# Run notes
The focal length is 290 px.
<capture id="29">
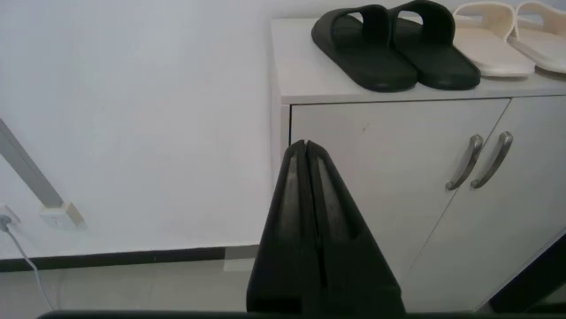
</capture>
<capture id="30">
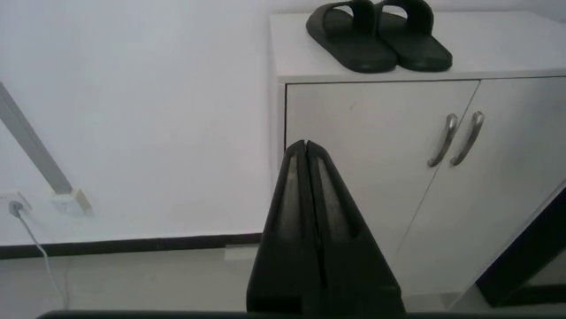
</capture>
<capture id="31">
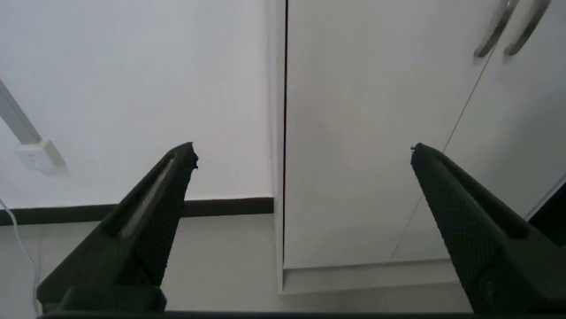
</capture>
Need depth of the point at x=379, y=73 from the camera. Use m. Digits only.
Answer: 0.371
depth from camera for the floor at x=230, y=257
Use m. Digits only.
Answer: 0.863
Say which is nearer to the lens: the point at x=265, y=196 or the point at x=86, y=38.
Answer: point at x=86, y=38
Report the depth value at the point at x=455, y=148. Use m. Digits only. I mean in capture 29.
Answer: 0.384
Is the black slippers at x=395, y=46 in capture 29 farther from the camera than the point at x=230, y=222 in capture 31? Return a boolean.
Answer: false
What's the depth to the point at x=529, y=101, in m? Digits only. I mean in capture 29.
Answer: 0.347
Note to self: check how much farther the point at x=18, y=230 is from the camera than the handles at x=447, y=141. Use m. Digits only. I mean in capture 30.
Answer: 0.513
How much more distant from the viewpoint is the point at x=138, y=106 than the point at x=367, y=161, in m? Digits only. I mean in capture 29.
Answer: 0.264
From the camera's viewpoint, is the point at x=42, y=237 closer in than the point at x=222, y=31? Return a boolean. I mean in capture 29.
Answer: false
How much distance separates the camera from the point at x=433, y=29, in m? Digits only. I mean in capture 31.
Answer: 0.341
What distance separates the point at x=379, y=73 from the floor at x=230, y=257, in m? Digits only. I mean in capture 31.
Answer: 0.692
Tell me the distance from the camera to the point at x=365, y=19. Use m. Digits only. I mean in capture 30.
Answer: 0.438
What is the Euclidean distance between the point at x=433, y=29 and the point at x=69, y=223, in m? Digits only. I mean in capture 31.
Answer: 1.099
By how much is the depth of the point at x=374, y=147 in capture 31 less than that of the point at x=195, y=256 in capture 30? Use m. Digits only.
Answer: 0.598
